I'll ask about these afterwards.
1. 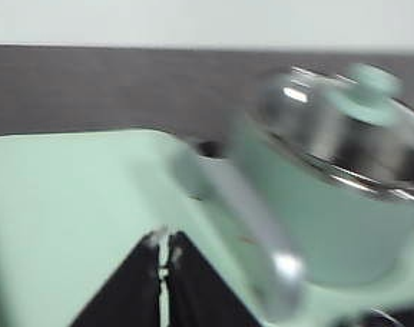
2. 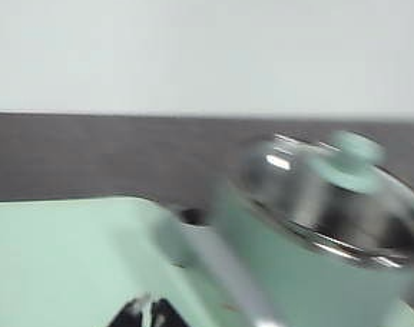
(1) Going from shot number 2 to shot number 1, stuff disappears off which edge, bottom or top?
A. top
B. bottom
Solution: A.
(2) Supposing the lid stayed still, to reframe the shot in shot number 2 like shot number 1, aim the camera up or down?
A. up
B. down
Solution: B.
